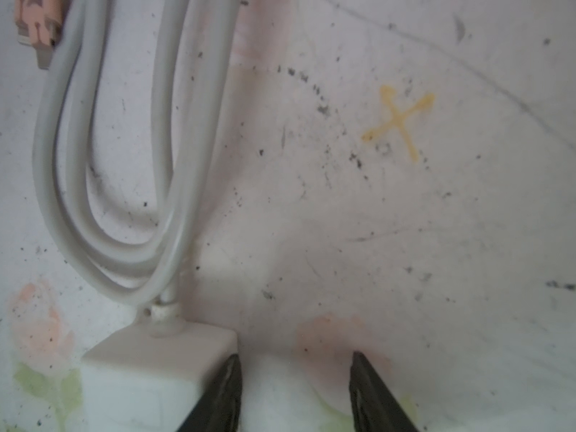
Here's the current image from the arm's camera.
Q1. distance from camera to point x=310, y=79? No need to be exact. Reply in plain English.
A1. Measured from the camera, point x=310, y=79 is 9 centimeters away.

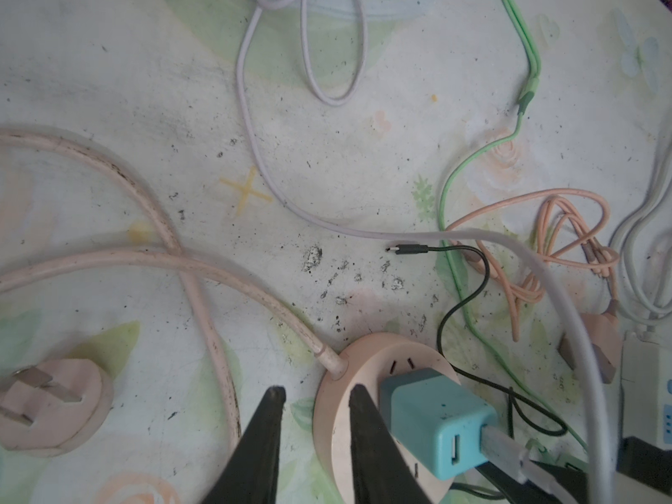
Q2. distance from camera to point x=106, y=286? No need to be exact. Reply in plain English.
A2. Measured from the camera, point x=106, y=286 is 14 centimeters away.

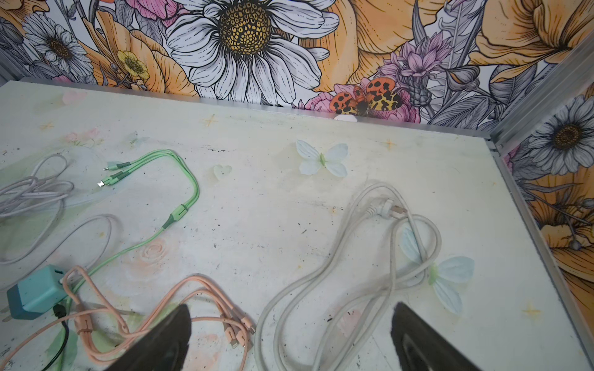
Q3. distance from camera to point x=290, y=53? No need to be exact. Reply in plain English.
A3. Measured from the camera, point x=290, y=53 is 41 centimeters away.

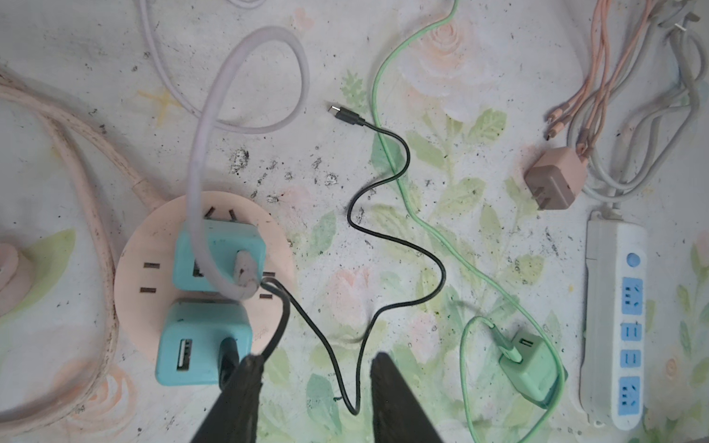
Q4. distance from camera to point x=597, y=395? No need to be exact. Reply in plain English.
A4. Measured from the camera, point x=597, y=395 is 36 centimeters away.

